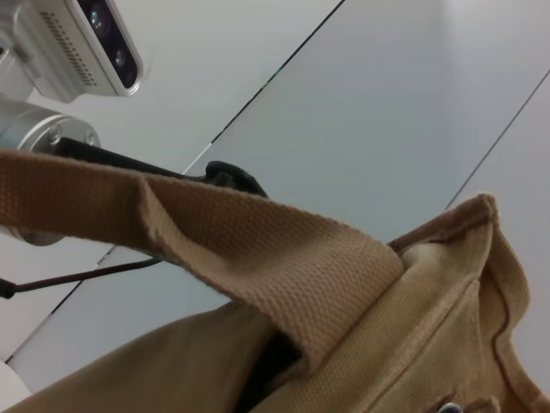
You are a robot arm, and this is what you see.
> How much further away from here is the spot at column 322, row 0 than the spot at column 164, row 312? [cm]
22.7 centimeters.
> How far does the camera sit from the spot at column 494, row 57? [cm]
84.2 centimeters.
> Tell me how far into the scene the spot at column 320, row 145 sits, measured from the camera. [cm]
86.2 centimeters.
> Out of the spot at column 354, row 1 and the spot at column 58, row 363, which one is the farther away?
The spot at column 354, row 1.
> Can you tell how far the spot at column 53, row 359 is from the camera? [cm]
80.6 centimeters.
